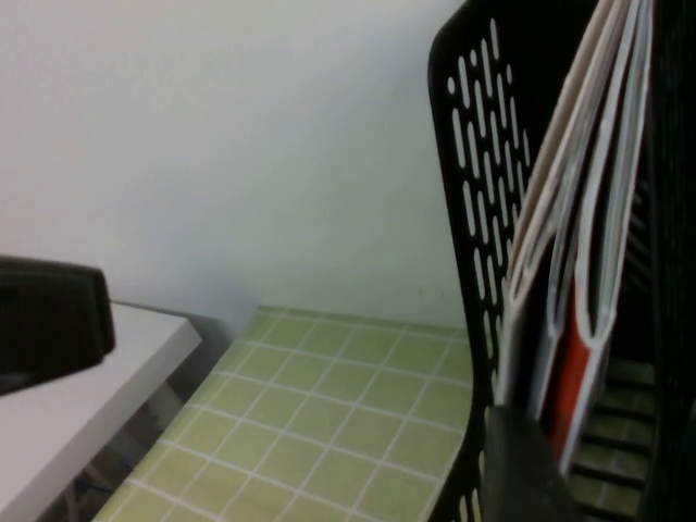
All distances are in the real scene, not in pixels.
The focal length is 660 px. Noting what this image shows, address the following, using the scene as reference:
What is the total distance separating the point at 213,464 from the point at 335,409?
10.9cm

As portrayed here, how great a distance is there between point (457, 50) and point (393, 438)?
0.297 meters

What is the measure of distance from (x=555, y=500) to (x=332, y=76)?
1.211 ft

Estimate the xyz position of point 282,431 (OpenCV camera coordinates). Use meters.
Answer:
(-0.046, 0.132, 0.533)

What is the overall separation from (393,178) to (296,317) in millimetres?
228

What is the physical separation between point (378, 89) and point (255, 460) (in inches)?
11.82

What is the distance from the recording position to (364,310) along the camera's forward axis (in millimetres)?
586

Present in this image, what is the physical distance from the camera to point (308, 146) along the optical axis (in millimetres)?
467

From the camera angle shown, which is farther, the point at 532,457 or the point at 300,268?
the point at 300,268

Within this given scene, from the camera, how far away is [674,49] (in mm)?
261

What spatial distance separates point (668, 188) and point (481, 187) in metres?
0.083

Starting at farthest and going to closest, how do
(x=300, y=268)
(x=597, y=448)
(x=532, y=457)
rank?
(x=300, y=268) > (x=597, y=448) > (x=532, y=457)

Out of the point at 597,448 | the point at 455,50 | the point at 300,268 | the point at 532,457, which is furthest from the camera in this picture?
the point at 300,268

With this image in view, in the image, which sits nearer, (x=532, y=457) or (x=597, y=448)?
(x=532, y=457)

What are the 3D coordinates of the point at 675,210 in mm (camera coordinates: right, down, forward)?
(140, -24, 275)

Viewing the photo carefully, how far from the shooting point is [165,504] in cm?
52.3

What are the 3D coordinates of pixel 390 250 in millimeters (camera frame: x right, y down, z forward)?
(40, -14, 509)

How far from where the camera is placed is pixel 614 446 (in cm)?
41.1

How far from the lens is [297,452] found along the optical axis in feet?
1.674

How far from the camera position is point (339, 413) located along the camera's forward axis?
0.523 m

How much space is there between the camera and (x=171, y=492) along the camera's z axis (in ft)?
1.741

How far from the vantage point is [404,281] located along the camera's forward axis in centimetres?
53.1
